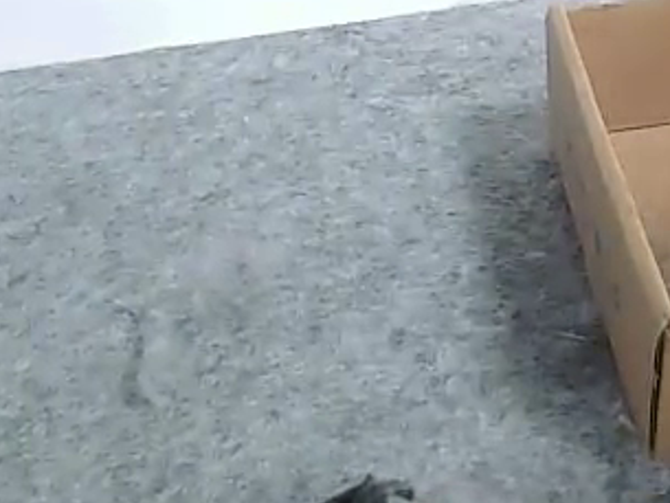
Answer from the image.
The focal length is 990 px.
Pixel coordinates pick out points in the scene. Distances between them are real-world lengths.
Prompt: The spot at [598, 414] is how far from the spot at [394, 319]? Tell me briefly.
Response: roughly 71 millimetres

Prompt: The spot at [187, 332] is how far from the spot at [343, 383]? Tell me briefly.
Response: roughly 57 millimetres

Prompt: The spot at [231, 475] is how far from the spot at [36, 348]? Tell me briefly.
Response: roughly 91 millimetres

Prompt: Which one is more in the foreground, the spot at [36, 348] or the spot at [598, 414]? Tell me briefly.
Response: The spot at [598, 414] is nearer.

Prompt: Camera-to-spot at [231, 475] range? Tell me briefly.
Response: I'd estimate 259 millimetres.

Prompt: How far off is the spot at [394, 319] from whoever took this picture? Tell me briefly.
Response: Its depth is about 295 millimetres.

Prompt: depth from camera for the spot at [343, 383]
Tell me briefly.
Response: 278 millimetres.

